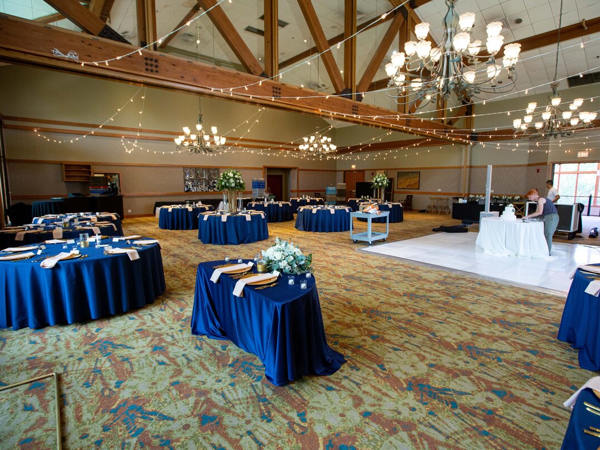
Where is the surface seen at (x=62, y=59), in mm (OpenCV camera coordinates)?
(-3587, -2500, 4645)

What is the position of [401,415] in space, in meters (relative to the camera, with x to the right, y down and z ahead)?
(0.68, 1.26, 1.96)

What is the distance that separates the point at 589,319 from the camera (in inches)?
95.1

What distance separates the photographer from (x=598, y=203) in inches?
612

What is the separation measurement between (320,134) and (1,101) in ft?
47.5

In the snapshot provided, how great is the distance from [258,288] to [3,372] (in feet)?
7.26

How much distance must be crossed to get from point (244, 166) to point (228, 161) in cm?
91

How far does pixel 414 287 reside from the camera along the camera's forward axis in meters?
4.35

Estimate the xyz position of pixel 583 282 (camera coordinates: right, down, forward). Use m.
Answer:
(2.45, 0.50, 2.51)

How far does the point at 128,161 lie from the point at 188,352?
1225 cm

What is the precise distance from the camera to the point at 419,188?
53.7 ft

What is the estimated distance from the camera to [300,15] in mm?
8551

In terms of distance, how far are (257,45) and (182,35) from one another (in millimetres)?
2342

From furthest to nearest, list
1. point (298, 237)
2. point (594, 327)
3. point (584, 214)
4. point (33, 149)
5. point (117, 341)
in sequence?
1. point (584, 214)
2. point (33, 149)
3. point (298, 237)
4. point (117, 341)
5. point (594, 327)

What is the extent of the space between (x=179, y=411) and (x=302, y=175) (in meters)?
17.0

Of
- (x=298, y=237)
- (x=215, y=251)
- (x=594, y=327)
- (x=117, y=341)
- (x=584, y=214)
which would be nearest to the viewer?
(x=594, y=327)

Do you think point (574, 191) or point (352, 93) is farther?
point (574, 191)

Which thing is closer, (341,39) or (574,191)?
(341,39)

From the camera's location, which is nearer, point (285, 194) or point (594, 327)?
point (594, 327)

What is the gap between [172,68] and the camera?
5633 mm

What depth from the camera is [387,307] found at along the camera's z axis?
363 centimetres

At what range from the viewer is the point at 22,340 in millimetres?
3047

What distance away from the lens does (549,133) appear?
7.85m
